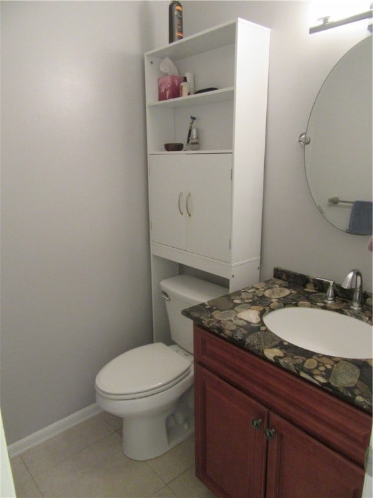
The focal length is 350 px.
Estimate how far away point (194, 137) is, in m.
1.807
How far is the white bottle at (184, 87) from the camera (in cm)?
174.9
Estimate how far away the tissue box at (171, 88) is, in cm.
181.4
